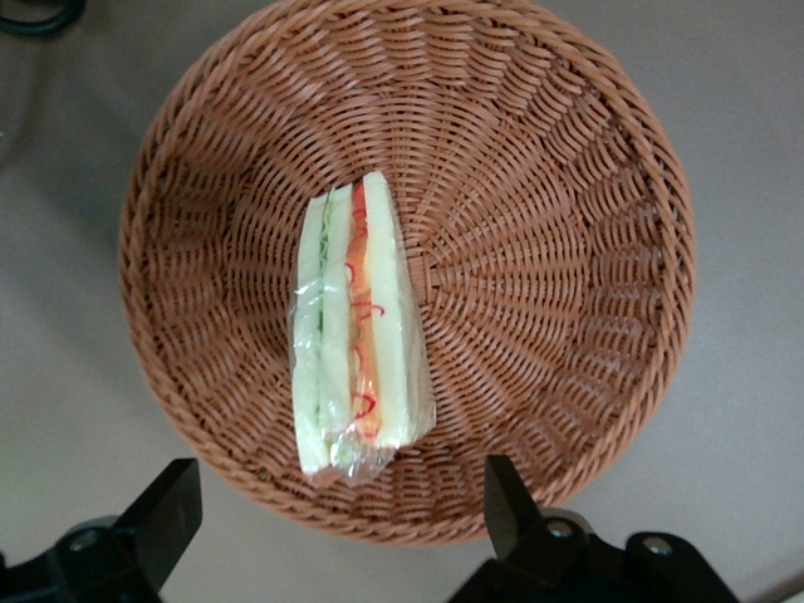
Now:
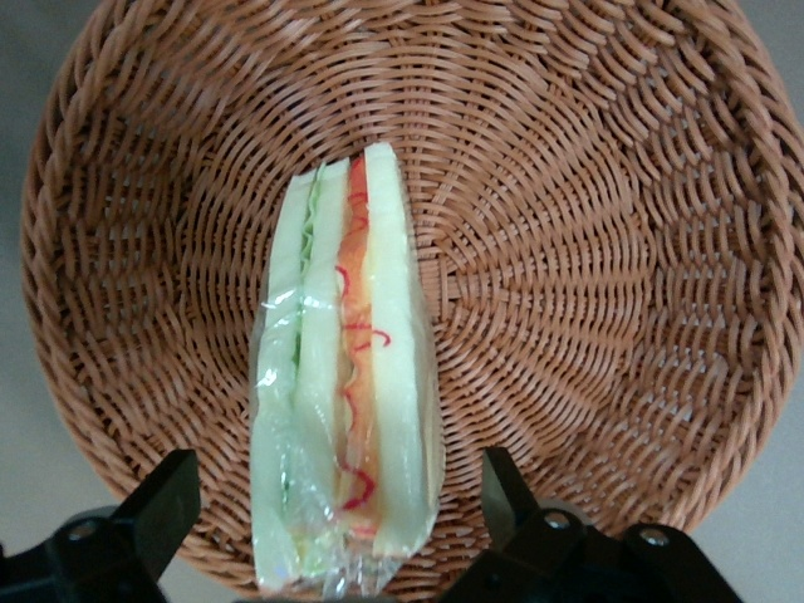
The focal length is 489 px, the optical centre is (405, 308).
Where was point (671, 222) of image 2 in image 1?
[599, 220]
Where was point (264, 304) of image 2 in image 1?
[296, 292]
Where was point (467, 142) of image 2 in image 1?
[440, 167]
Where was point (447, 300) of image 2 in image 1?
[431, 287]
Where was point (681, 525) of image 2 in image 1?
[613, 449]
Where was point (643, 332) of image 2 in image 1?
[586, 306]
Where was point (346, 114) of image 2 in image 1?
[348, 150]
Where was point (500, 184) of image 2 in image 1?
[466, 197]
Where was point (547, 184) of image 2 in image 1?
[502, 195]
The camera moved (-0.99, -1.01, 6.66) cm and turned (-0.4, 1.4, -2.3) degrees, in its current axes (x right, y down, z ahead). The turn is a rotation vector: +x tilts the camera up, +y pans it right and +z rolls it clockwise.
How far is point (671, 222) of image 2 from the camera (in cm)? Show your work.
Match in image 1: (599, 220)
Lens distortion: small
With the camera's turn undone = (599, 220) rotated by (0.4, -1.4, 2.3) degrees = (589, 225)
Shift in x = 589 - 671 = -82 px
Pixels from centre = 589 - 405 = 184 px
Depth = (focal length * move right - pixels from centre * move ahead) / shift = (489 * (-0.99) - 184 * 6.66) / (-82) = (-484.11 - 1225.44) / (-82) = -1709.55 / (-82) = 20.8 cm
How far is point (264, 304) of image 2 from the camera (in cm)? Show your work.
Match in image 1: (296, 292)
Lens distortion: small
With the camera's turn undone = (296, 292) rotated by (0.4, -1.4, 2.3) degrees = (284, 284)
Shift in x = 284 - 264 = 20 px
Pixels from centre = 284 - 405 = -121 px
Depth = (focal length * move right - pixels from centre * move ahead) / shift = (489 * (-0.99) - (-121) * 6.66) / 20 = (-484.11 - (-805.86)) / 20 = 321.75 / 20 = 16.1 cm
